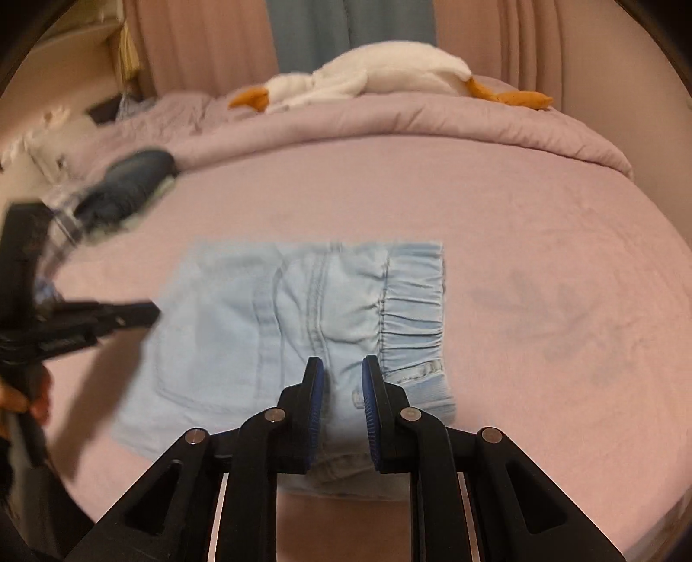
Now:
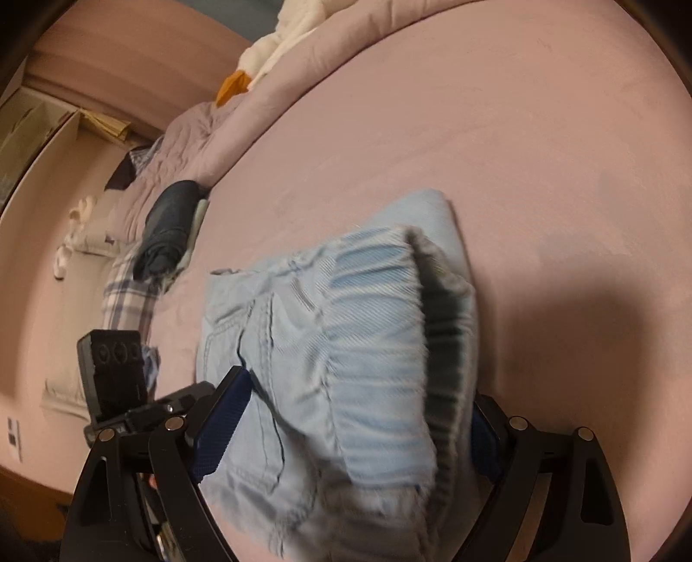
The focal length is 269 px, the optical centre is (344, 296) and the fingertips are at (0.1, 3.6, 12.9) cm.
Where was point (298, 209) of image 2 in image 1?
[295, 228]
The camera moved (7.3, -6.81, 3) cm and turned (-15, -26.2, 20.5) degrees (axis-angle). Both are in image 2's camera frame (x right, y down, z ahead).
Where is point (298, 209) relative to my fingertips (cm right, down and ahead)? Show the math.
In image 1: (295, 228)
Lens distortion: small
Without the rotation = (295, 228) rotated by (15, 26.2, -20.5) degrees = (382, 148)
Disparity in x = 382 - 298 = 84 px
Pixels from centre = 382 - 344 = 38 px
Depth = (focal length * move right - pixels from centre * move ahead) / disparity = (269 * 7.3 - 38 * 3) / 84 = (1963.7 - 114) / 84 = 1849.7 / 84 = 22.0 cm
Right of the camera: about -4.0 cm
Down from the camera: about -7.4 cm
Offset = (right, down, depth) - fingertips = (-4.0, -7.4, 22.0) - (0.1, 3.6, 12.9) = (-4.1, -11.0, 9.1) cm
Would the fingertips close on that exact spot? no
